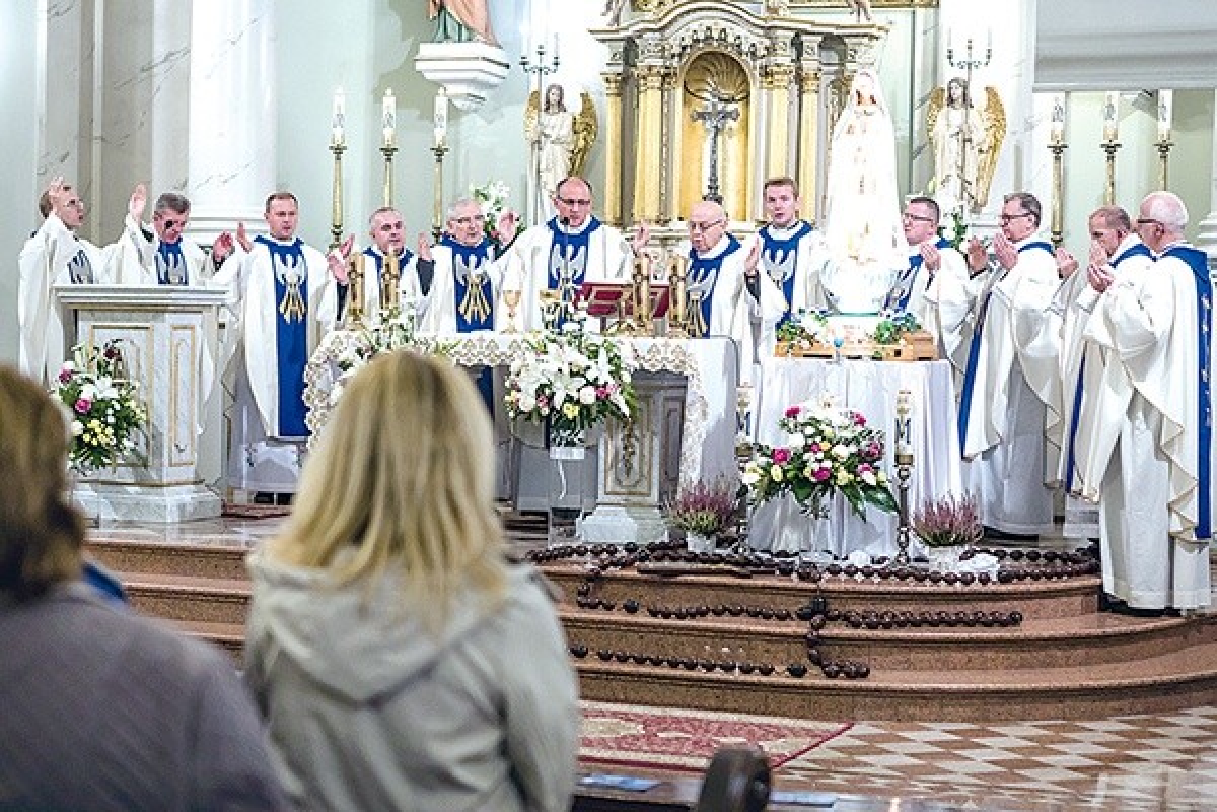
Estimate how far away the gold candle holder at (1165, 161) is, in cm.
1241.8
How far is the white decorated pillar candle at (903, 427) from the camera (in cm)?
926.6
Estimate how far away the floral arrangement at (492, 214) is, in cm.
1289.1
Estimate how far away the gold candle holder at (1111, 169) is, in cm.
1221.9
